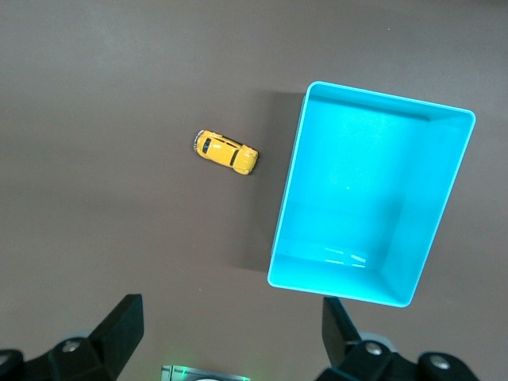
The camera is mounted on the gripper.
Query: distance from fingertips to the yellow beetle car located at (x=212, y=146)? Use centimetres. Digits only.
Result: 37.7
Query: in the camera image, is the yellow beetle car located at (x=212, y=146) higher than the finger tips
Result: yes
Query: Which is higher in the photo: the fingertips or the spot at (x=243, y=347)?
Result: the fingertips
